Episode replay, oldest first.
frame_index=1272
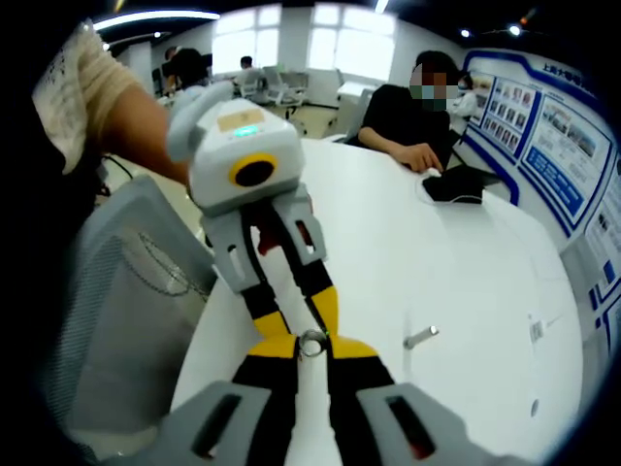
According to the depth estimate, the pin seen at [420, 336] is 181 millimeters from the camera.
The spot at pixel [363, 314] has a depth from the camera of 233 millimeters.
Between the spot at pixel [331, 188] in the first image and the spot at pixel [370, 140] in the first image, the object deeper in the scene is the spot at pixel [370, 140] in the first image.
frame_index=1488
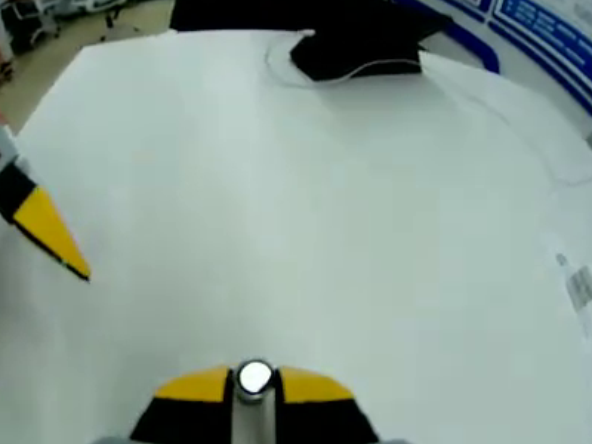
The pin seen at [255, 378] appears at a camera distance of 105 millimeters.
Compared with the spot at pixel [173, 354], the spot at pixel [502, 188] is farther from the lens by 148 millimeters.
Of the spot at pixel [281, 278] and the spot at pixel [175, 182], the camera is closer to the spot at pixel [281, 278].
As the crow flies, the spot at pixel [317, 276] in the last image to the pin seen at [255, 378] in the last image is 102 millimeters.
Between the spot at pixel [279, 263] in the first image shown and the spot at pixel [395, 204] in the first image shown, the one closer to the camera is the spot at pixel [279, 263] in the first image shown.
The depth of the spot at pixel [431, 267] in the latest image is 219 millimeters.
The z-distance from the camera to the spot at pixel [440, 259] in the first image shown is 299 millimeters.
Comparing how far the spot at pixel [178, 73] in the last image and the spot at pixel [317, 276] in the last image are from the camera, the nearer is the spot at pixel [317, 276] in the last image.
